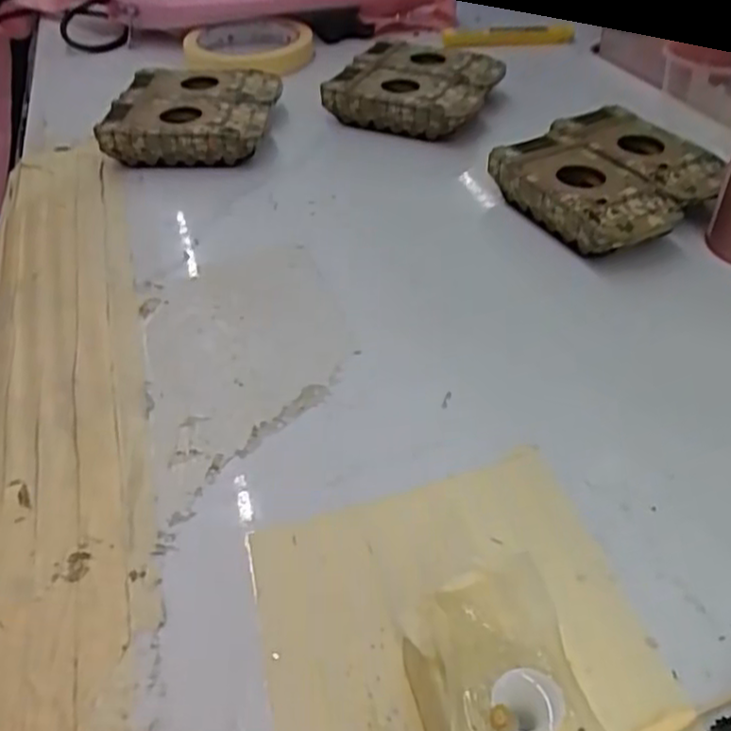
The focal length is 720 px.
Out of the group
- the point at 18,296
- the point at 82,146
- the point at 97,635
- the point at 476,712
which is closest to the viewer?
the point at 476,712

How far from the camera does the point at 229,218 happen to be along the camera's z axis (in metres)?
0.399

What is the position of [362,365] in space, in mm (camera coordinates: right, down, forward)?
(-1, 0, 301)

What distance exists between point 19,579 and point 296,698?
0.320ft

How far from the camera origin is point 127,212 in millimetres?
397

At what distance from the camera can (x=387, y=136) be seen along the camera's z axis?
449mm

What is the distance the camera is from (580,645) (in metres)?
0.206

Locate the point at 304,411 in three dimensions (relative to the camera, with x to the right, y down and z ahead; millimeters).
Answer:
(-24, 18, 280)

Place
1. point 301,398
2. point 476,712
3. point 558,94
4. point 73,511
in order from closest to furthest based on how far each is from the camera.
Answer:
point 476,712, point 73,511, point 301,398, point 558,94

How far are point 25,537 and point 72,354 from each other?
0.079 metres

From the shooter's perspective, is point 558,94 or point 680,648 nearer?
point 680,648

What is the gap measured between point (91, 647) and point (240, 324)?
151mm

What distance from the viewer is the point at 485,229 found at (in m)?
0.399

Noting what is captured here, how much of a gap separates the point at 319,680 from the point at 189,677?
3.7cm

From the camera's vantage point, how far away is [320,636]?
0.696ft

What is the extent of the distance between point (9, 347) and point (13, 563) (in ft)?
0.354

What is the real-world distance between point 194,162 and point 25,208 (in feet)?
0.318

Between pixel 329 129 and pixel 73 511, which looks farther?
pixel 329 129

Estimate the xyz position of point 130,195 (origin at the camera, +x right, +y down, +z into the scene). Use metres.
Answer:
(-0.134, -0.097, 0.409)

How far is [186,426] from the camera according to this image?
0.897 feet

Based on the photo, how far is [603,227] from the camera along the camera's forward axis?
1.076ft

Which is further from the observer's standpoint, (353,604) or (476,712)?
(353,604)

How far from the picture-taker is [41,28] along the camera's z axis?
62.2cm
